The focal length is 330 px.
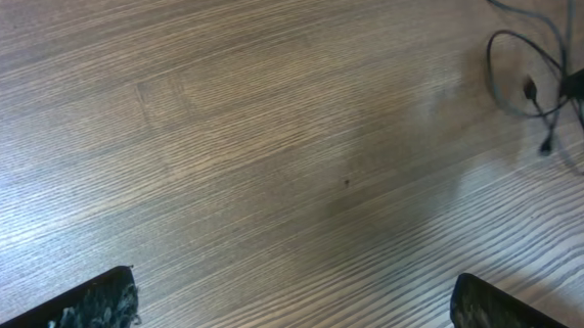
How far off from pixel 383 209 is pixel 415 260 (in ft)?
0.209

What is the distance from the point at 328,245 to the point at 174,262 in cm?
14.2

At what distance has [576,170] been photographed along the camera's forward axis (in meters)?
0.401

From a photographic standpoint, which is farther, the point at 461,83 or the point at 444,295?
the point at 461,83

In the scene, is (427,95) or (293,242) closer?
(293,242)

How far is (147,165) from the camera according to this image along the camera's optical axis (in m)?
0.293

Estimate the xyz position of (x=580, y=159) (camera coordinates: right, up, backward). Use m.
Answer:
(0.362, 0.005, -0.405)

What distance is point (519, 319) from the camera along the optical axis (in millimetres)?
67

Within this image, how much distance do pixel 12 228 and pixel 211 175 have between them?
0.526ft

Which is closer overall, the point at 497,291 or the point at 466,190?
the point at 497,291

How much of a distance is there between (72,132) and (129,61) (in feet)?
0.257

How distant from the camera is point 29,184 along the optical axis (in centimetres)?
27.2

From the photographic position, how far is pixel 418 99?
361 millimetres

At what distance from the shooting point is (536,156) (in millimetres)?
390

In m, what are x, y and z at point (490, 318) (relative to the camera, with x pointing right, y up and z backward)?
(0.047, -0.036, -0.076)

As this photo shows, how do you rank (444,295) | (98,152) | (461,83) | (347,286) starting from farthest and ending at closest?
(461,83)
(444,295)
(347,286)
(98,152)

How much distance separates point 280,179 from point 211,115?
0.088 m

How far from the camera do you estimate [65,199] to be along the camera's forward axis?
277mm

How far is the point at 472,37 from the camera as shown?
0.386m

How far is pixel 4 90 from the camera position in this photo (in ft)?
0.904

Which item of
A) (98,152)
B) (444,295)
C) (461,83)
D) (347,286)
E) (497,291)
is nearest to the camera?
(497,291)

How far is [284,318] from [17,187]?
9.90 inches

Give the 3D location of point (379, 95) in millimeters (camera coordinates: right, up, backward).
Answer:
(93, 73, -351)
